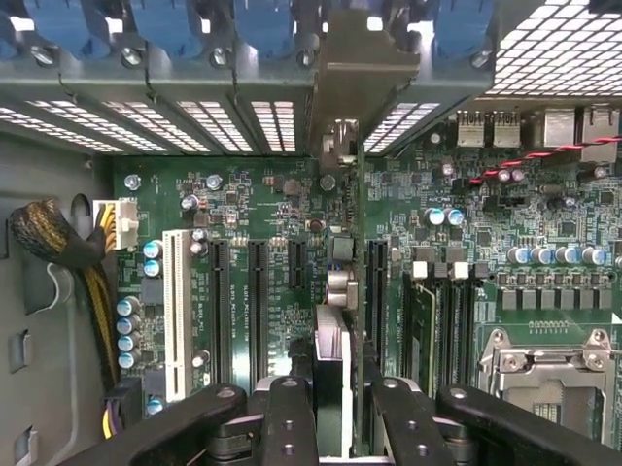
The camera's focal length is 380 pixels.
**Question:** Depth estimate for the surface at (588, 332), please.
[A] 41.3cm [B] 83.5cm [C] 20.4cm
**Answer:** C

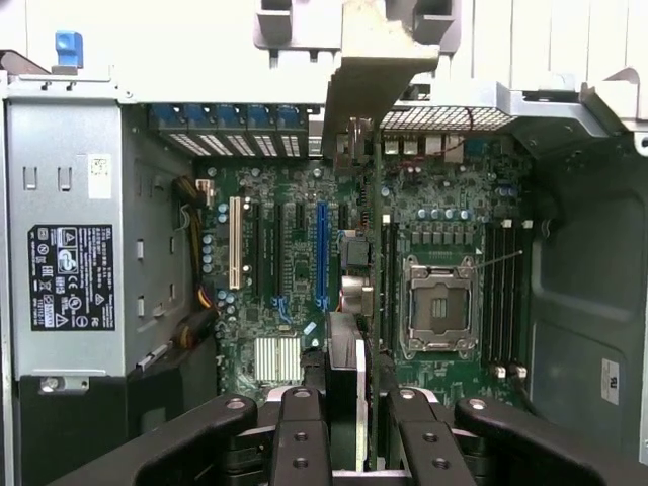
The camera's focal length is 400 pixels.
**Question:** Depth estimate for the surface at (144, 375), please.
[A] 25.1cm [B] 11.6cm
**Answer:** A

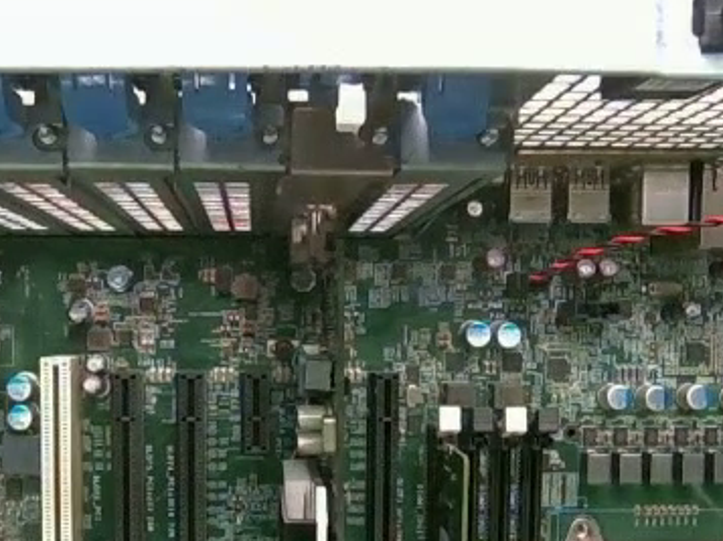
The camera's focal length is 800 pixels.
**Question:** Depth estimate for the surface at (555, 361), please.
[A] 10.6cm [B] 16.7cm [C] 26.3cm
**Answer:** C

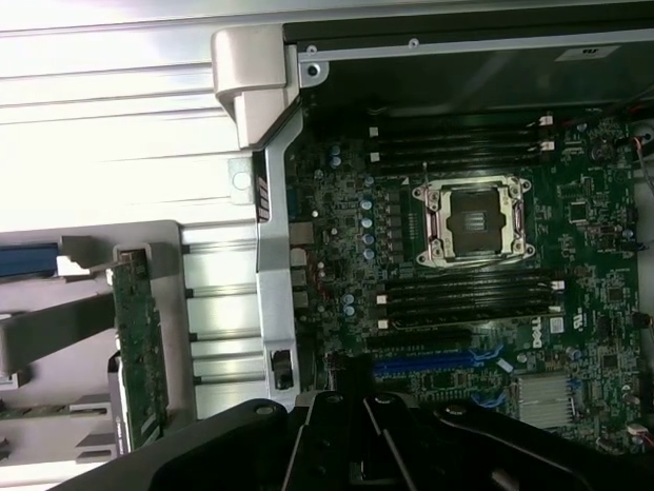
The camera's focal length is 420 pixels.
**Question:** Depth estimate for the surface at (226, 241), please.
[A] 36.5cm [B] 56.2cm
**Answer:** A

